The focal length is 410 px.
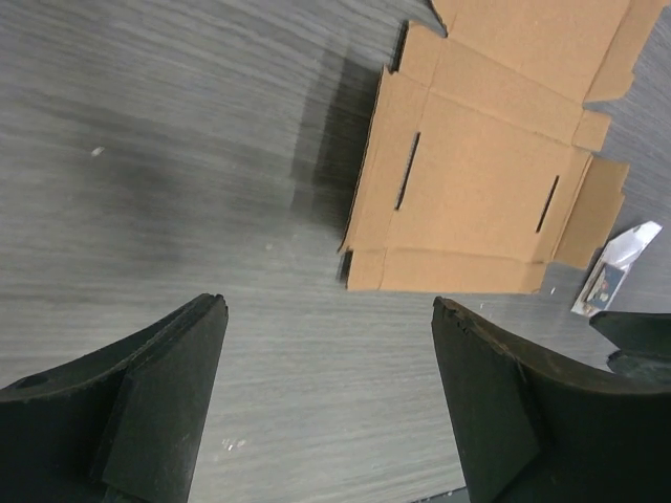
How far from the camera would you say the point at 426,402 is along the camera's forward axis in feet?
0.935

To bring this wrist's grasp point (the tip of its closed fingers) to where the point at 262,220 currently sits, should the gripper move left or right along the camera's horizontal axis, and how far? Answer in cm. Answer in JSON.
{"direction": "left", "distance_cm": 2.8}

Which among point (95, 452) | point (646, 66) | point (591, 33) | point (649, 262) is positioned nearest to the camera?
point (95, 452)

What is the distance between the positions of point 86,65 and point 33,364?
4.25 inches

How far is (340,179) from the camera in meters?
0.188

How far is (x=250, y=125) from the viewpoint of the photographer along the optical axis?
15.9cm

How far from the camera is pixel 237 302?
184mm

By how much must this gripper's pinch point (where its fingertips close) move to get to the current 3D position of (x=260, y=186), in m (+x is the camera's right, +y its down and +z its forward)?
(-0.028, -0.046, 0.021)

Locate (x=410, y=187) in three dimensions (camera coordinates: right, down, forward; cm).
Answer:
(3.8, -3.4, 21.0)

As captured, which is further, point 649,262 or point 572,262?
point 649,262

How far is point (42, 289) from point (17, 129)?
0.054 m

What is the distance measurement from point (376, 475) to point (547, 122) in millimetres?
257

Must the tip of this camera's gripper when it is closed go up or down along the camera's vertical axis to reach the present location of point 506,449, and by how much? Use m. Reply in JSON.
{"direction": "down", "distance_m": 0.022}

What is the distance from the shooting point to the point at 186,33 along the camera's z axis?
13.8cm

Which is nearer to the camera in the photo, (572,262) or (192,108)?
(192,108)

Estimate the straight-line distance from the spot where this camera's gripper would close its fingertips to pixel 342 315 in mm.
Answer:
70

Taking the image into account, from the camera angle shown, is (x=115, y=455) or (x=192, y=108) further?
(x=192, y=108)

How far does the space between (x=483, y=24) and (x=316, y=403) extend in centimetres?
21.5

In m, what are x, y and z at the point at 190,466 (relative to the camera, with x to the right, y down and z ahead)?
(-0.040, 0.058, 0.111)

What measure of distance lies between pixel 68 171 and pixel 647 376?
0.315 m

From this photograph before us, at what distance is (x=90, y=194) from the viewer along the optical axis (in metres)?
0.140

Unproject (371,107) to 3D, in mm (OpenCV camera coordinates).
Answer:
(16, -65, 183)

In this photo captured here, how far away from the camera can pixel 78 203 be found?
14.0 cm

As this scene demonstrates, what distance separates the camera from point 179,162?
151mm

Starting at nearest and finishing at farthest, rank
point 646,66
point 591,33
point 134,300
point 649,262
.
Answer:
point 134,300 → point 591,33 → point 646,66 → point 649,262

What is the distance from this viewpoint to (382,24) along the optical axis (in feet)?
0.561

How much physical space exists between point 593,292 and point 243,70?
1.115ft
